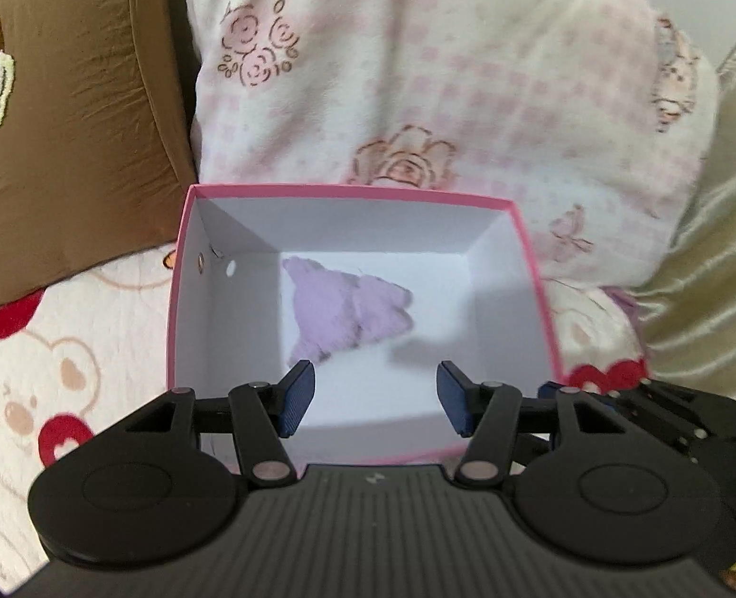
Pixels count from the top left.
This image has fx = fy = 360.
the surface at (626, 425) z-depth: 0.064 m
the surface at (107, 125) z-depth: 0.199 m
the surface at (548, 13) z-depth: 0.187 m
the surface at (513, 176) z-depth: 0.317 m
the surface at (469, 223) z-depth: 0.337 m
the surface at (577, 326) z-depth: 0.404 m
